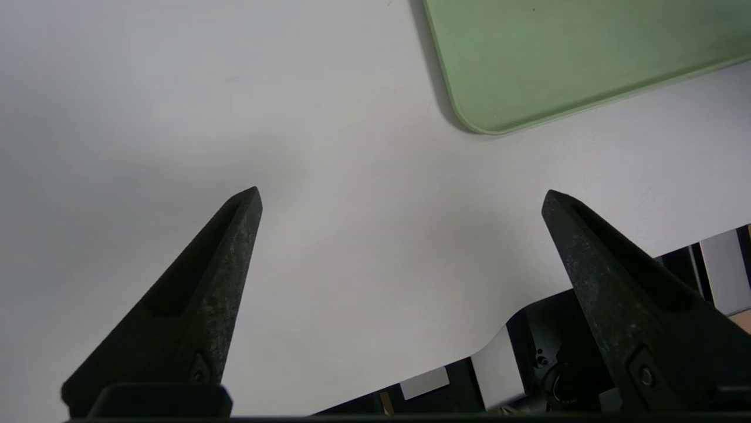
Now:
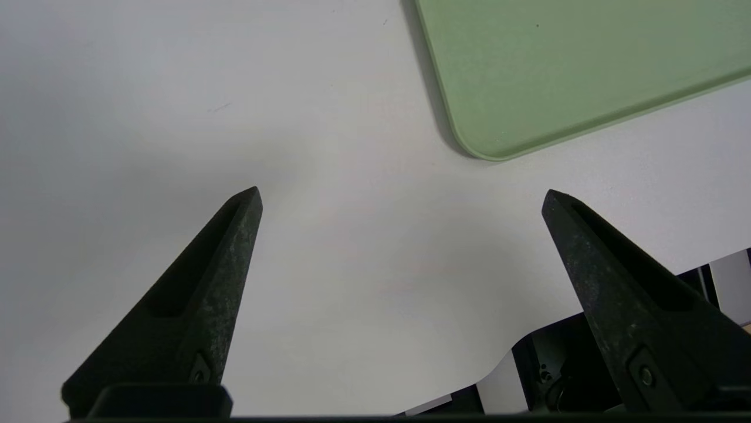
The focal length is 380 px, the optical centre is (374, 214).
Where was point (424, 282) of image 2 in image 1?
[424, 252]
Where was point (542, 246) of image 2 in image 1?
[538, 221]
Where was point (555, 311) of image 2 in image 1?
[547, 287]
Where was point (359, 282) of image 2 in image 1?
[361, 251]
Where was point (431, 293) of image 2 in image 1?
[431, 264]
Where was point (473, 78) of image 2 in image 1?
[473, 56]
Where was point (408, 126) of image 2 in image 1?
[411, 101]
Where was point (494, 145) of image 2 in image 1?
[493, 122]
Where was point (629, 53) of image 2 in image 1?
[622, 37]
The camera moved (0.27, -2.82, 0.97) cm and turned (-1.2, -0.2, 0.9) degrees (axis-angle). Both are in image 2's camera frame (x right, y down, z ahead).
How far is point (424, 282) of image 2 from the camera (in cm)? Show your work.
Match in image 1: (424, 252)
Lens distortion: small
Without the rotation = (424, 252) rotated by (1.2, 0.2, -0.9) degrees = (426, 243)
Parallax in y = 243 - 282 = -39 px
Pixels from centre = 243 - 214 = 29 px
Depth = (focal length * move down - pixels from centre * move ahead) / parallax = (380 * (-2.82) - 29 * 0.97) / (-39) = (-1071.6 - 28.13) / (-39) = -1099.73 / (-39) = 28.2 cm
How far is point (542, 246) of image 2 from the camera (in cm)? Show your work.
Match in image 1: (538, 221)
Lens distortion: small
Without the rotation = (538, 221) rotated by (1.2, 0.2, -0.9) degrees = (540, 210)
Parallax in y = 210 - 246 = -36 px
Pixels from centre = 210 - 214 = -4 px
Depth = (focal length * move down - pixels from centre * move ahead) / parallax = (380 * (-2.82) - (-4) * 0.97) / (-36) = (-1071.6 - (-3.88)) / (-36) = -1067.72 / (-36) = 29.7 cm
